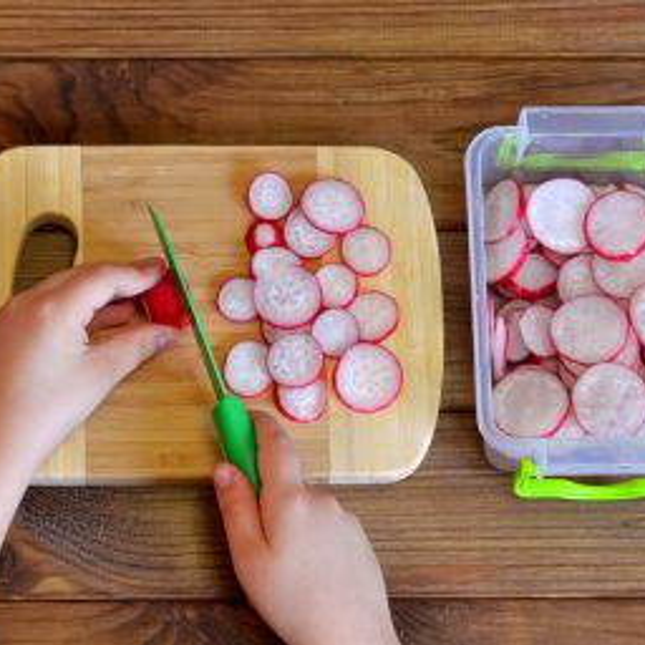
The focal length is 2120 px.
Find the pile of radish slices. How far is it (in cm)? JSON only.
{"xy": [590, 311], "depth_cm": 113.5}
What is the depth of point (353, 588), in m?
1.100
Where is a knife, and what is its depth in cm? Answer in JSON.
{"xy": [225, 401], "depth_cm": 110.8}
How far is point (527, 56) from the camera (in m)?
1.215
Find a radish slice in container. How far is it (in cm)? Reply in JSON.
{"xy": [610, 401], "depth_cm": 112.2}
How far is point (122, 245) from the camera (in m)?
1.165
